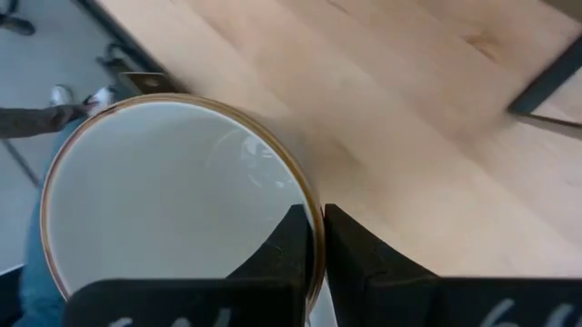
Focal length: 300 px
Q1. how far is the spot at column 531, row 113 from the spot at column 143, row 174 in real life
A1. 19.8 cm

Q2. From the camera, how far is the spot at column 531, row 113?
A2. 15.7 cm

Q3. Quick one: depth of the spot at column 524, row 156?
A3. 16.2 cm

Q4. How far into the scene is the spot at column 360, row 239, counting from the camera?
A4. 7.6 cm

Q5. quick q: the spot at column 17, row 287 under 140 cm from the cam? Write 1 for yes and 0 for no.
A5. 1

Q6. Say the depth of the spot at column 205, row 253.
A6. 13.8 cm

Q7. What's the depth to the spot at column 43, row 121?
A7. 131.6 cm

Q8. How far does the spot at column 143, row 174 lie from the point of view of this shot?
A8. 12.4 cm

